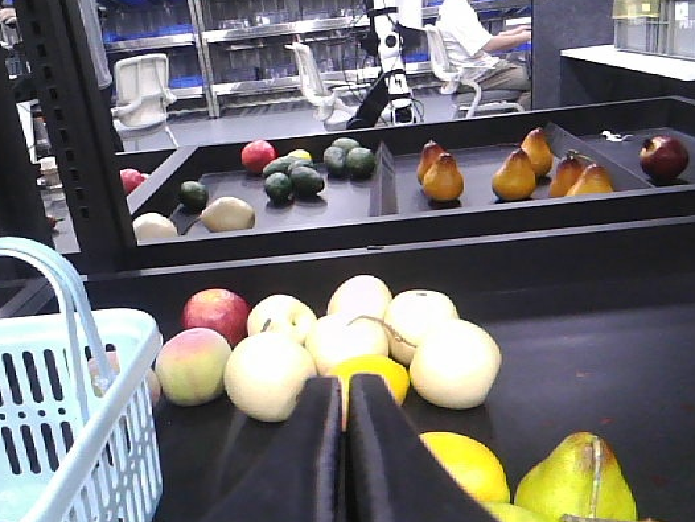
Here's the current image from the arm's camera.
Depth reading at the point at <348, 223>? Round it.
It's about 93 cm away.
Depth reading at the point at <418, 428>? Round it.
It's about 59 cm away.
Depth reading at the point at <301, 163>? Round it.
It's about 140 cm away.
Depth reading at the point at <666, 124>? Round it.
It's about 157 cm away.
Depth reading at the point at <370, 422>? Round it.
It's about 10 cm away.
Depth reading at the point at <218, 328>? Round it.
It's about 73 cm away.
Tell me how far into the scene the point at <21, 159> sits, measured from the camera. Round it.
I'd say 88 cm.
